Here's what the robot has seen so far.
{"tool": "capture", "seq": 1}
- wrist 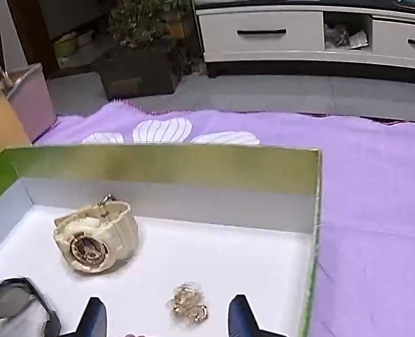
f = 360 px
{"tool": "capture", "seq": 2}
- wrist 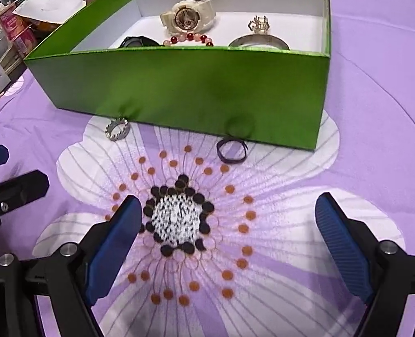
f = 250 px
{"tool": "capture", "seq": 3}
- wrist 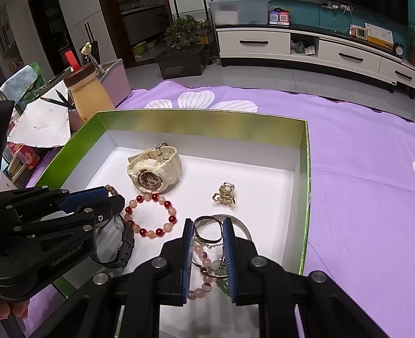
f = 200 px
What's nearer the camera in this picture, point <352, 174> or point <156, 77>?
Point <352, 174>

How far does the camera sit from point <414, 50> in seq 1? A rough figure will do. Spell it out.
One hundred forty-four centimetres

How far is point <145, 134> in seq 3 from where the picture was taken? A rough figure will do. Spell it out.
Twenty-five centimetres

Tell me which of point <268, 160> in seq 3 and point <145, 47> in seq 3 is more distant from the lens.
Point <145, 47> in seq 3

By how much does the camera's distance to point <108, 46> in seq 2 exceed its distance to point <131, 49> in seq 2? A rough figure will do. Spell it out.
Sixteen centimetres

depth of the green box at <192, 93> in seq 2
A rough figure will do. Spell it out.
Fifteen centimetres

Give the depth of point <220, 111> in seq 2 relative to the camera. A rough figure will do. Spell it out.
Fifteen centimetres

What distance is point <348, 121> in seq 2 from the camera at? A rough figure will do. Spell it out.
Sixteen centimetres

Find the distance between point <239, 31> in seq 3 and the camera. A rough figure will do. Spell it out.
One hundred twenty-nine centimetres

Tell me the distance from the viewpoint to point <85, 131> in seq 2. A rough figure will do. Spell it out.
Twenty-one centimetres

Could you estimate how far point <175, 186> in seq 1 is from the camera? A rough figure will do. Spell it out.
Twenty-six centimetres

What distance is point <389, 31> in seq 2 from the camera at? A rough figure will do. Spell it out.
Twenty-one centimetres

